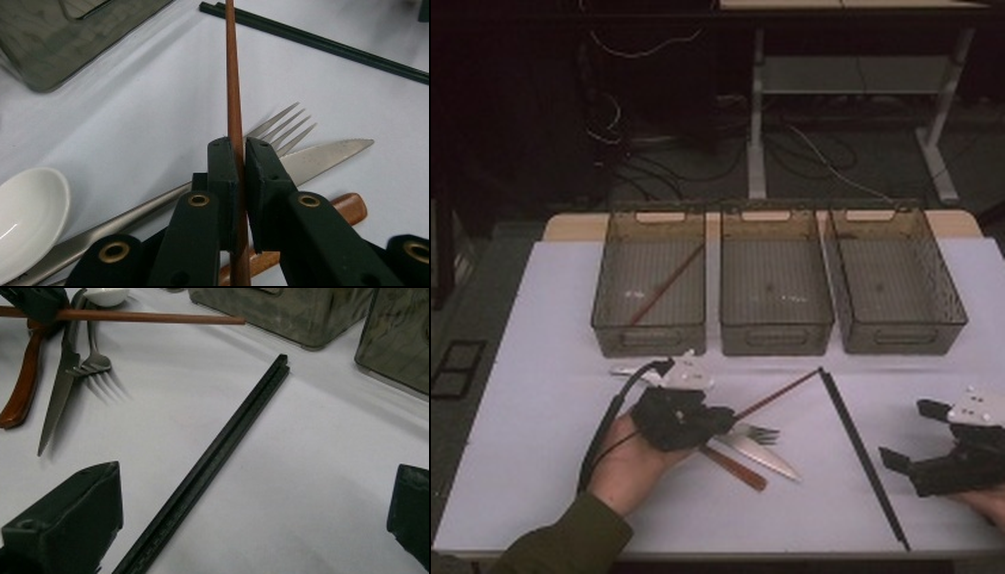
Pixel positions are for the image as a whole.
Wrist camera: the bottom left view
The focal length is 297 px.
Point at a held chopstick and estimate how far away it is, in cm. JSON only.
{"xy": [141, 315], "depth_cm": 21.2}
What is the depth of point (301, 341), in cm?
21.6
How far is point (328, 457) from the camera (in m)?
0.154
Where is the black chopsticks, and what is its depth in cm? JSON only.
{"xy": [209, 472], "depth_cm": 15.2}
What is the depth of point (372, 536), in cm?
12.5
